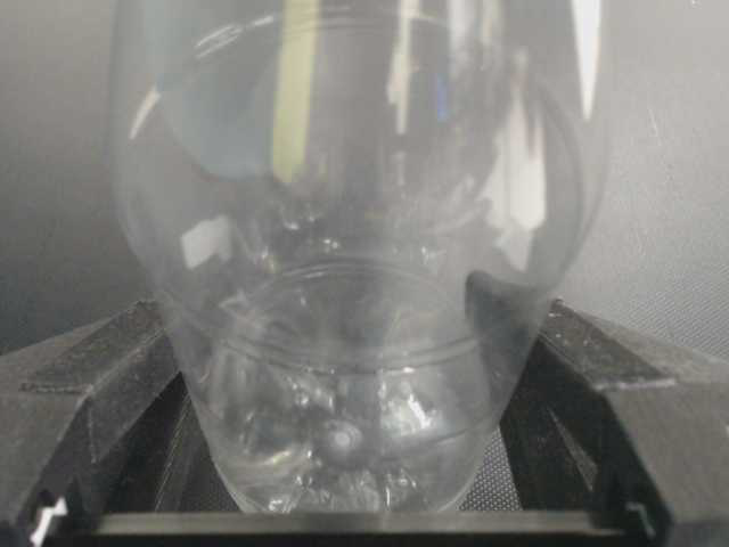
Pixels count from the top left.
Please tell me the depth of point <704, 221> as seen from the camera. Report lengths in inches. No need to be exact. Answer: Around 8 in
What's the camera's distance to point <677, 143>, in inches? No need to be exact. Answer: Around 9 in
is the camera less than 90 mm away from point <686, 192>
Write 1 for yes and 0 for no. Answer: 0
